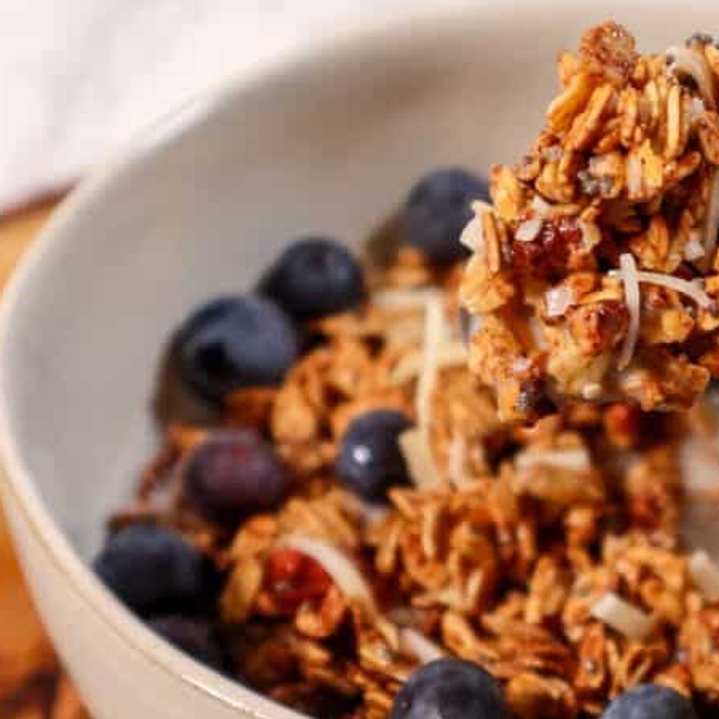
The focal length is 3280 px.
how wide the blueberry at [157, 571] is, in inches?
0.6 in
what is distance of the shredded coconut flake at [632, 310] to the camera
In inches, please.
14.7 in
